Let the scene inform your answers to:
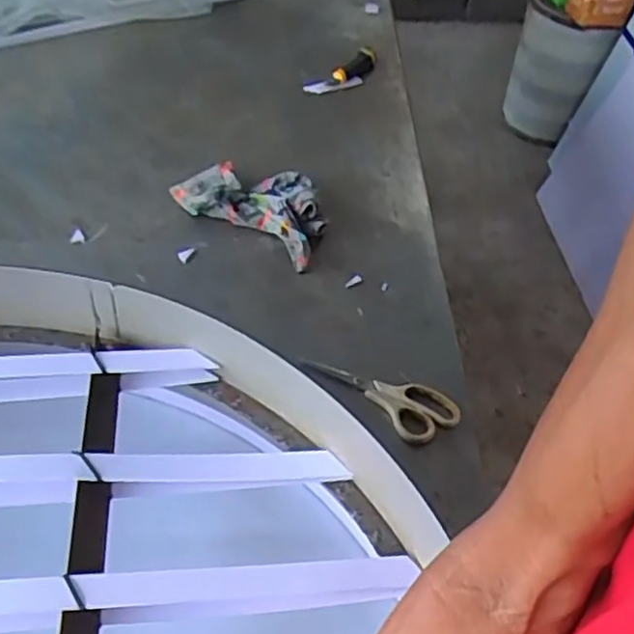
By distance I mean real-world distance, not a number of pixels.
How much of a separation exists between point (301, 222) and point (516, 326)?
119.7 centimetres

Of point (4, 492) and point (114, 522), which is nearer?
point (4, 492)

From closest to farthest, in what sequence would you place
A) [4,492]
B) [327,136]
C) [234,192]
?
1. [4,492]
2. [234,192]
3. [327,136]

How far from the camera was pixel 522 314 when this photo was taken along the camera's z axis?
6.901 feet

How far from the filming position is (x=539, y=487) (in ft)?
1.063

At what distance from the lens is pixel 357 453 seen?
1.949ft

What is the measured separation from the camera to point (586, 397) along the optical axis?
0.296 metres

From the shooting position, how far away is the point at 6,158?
44.71 inches

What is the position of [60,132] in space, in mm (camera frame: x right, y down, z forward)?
(-422, -299, 1203)

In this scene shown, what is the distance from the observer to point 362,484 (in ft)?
2.001

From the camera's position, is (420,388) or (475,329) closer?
(420,388)

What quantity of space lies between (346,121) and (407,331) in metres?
0.537

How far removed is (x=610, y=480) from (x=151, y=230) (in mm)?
817

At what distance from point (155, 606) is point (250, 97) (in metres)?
0.940

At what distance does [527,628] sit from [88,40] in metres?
1.434

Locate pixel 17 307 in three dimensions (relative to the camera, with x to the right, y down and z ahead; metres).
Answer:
(-0.302, -0.008, 0.718)

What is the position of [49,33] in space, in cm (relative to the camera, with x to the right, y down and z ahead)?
(-51.9, -54.4, 144.1)

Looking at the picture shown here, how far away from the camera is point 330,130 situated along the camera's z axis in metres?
1.275

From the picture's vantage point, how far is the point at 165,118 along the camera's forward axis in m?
1.254

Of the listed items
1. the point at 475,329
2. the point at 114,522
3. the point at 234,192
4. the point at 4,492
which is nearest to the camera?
the point at 4,492

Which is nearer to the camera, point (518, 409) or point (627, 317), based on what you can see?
point (627, 317)

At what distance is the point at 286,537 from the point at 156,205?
565 mm

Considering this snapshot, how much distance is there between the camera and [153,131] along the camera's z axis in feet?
4.035
